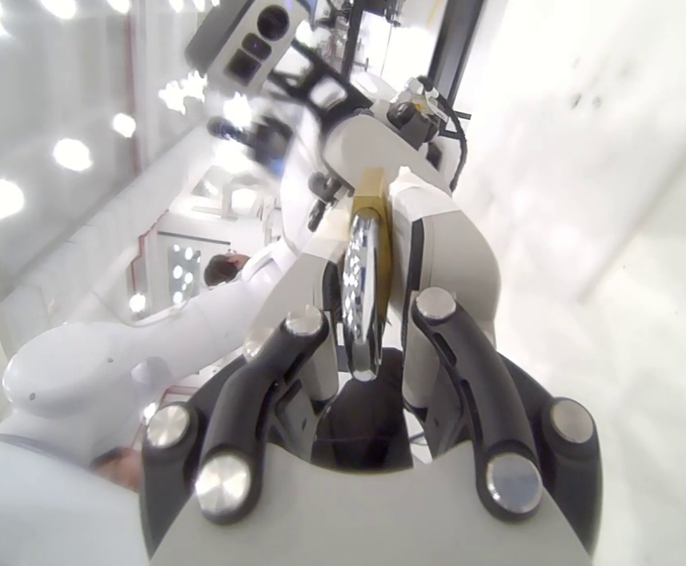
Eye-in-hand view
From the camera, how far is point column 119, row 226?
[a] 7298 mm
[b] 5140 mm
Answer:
[b]
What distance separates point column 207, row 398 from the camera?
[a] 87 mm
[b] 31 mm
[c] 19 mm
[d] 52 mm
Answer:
[a]
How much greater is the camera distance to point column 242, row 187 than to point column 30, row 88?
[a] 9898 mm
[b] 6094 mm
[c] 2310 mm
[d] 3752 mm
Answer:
[c]
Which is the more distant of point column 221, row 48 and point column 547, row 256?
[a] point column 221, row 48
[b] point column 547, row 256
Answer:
[b]
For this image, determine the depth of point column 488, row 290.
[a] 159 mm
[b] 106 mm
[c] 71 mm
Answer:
[b]
